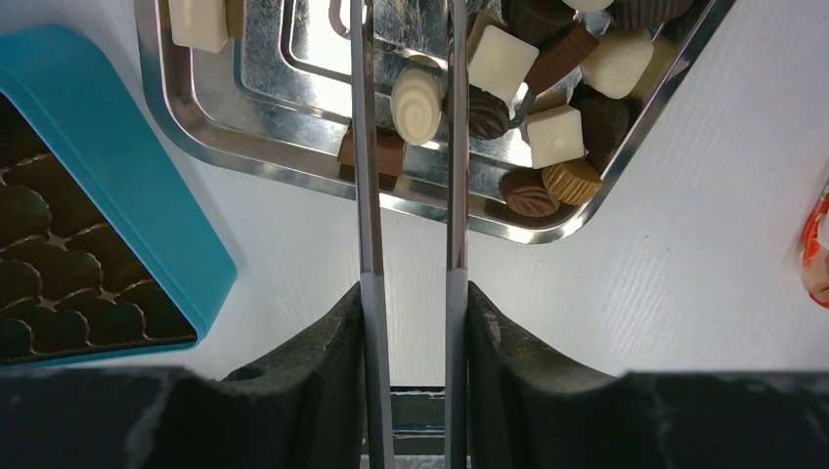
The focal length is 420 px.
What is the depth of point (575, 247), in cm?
28.6
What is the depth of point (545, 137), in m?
0.22
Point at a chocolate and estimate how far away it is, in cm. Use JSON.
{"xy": [528, 199], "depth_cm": 24.5}
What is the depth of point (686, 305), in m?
0.32
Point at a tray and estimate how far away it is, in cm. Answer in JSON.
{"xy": [248, 102], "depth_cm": 22.8}
